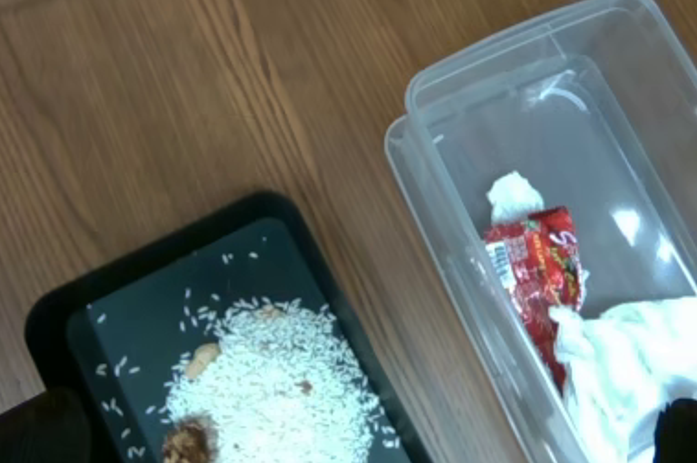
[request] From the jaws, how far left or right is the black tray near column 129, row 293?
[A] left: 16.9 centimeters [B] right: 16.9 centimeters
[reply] [A]
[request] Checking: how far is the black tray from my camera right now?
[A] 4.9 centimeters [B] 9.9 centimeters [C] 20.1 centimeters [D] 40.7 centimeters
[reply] [D]
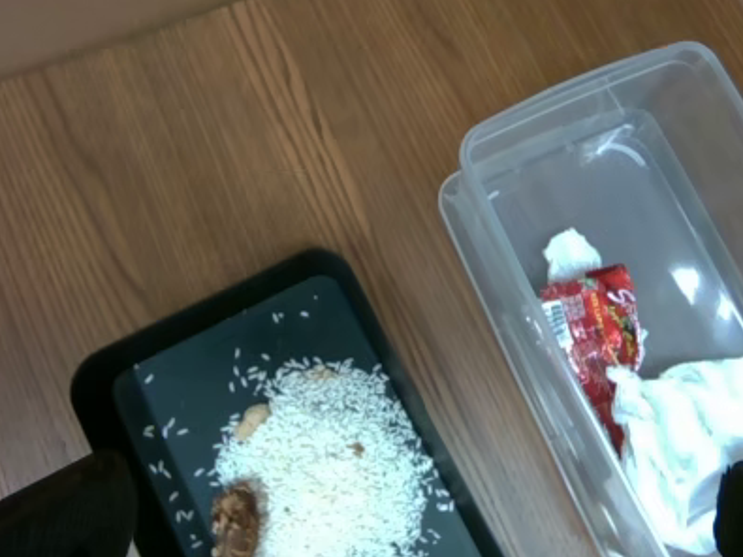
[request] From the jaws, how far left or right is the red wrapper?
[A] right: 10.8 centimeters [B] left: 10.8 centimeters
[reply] [A]
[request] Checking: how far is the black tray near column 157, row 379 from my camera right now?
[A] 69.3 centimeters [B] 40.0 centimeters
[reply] [B]
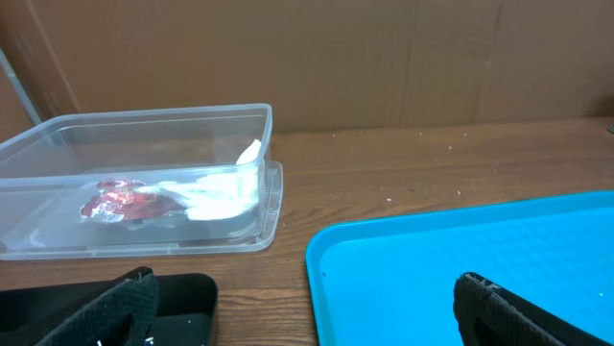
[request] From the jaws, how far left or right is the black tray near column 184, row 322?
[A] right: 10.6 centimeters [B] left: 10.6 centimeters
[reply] [B]
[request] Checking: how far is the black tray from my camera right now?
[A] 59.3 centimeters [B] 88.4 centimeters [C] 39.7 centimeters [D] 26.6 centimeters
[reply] [D]
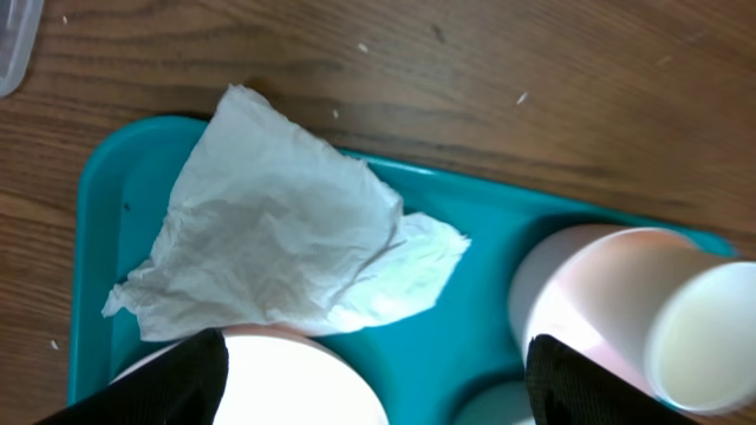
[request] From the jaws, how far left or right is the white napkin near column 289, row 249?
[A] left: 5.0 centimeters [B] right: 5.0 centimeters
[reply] [A]
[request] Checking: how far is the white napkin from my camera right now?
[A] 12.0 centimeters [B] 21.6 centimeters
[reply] [B]
